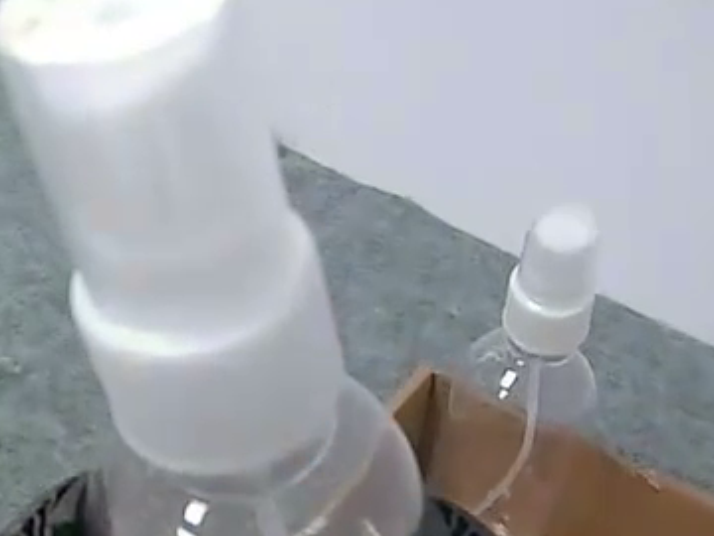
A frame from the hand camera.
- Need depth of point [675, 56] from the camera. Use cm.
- about 47.0 centimeters
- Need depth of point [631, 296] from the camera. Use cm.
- about 53.9 centimeters
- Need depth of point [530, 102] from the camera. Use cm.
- about 52.4 centimeters
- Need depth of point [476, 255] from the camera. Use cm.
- about 57.0 centimeters
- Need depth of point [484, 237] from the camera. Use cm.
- about 58.1 centimeters
